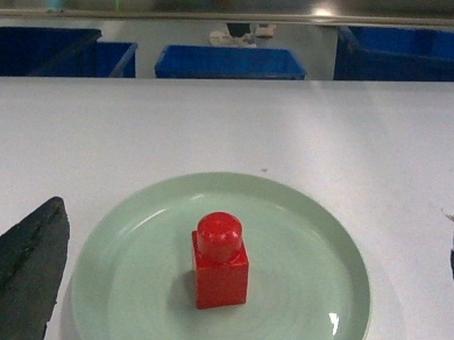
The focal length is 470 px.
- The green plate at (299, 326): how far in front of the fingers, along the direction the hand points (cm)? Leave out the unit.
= 9.9
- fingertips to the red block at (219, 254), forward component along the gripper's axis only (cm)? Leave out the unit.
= 11.4
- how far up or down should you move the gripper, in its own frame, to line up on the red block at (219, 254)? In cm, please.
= down 13.6
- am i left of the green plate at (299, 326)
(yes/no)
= Yes
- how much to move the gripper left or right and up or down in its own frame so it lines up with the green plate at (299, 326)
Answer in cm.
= right 3.7; down 18.0
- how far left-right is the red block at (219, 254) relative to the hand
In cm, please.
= left 1.1
